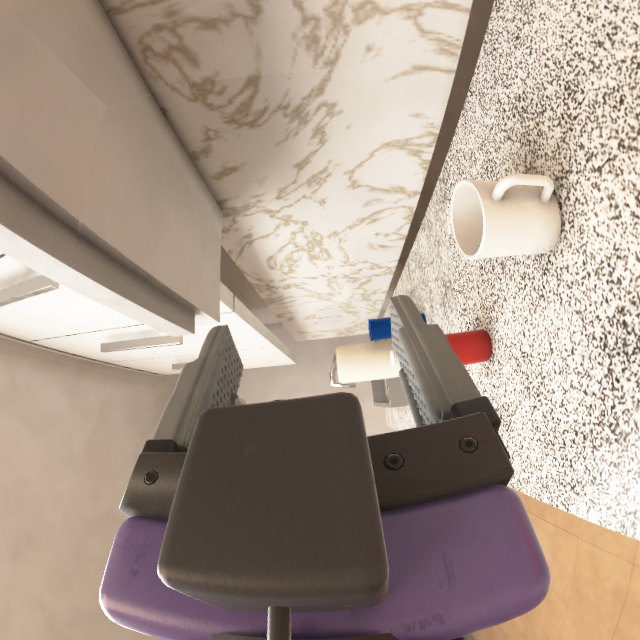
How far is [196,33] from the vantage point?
0.279 m

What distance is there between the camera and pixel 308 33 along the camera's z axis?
309mm

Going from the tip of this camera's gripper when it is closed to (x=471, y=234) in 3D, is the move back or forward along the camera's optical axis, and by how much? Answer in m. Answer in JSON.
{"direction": "forward", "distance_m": 0.193}

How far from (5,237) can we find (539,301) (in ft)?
1.940

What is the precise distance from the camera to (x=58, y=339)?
1037 millimetres

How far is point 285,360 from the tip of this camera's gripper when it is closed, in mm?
1893

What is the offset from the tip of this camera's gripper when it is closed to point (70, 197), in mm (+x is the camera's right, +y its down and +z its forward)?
(-242, -128, 68)

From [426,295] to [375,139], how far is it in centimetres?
48.0

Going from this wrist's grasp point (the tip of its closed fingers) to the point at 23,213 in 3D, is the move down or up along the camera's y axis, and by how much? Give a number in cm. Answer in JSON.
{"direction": "up", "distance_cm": 10.2}

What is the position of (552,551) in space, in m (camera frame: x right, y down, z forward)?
(1.397, 1.391, 1.157)

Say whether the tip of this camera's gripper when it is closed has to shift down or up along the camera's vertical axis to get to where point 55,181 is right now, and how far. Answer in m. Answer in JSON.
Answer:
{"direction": "up", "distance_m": 0.137}

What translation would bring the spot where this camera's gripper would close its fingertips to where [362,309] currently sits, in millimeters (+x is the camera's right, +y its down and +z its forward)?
(227, -62, 1482)

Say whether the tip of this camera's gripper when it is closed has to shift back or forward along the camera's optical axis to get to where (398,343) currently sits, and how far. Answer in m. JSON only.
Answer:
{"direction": "back", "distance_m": 0.018}

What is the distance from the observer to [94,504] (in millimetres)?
1335

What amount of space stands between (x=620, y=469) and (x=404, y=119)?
0.611 metres

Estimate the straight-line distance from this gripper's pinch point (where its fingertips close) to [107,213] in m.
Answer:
0.301

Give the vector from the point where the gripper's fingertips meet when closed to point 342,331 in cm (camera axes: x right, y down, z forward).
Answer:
(15.4, 6.9, 193.3)

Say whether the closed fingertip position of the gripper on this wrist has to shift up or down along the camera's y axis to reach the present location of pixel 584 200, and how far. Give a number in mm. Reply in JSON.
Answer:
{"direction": "up", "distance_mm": 128}

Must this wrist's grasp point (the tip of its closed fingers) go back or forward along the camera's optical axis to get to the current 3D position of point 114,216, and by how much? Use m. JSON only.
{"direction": "forward", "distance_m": 0.145}

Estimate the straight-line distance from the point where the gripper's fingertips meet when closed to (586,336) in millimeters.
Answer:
305
